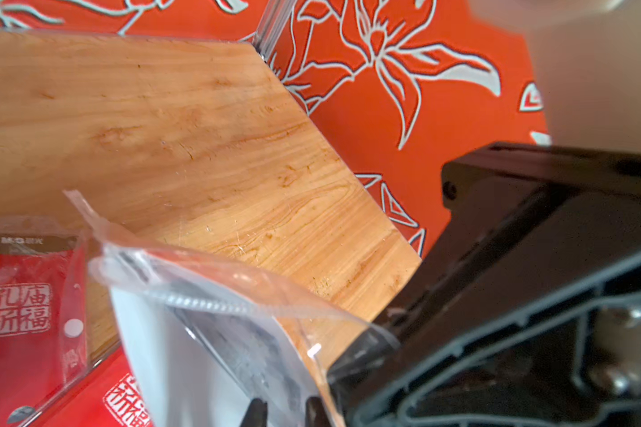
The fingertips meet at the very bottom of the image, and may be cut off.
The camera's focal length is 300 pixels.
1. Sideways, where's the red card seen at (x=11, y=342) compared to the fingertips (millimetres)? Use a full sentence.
Lining my fingers up with the red card seen at (x=11, y=342) takes a sideways move of 190 millimetres left.
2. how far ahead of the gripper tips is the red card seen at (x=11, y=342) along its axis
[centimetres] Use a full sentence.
The remaining forward travel before the fingers are even with the red card seen at (x=11, y=342) is 9.5 centimetres.
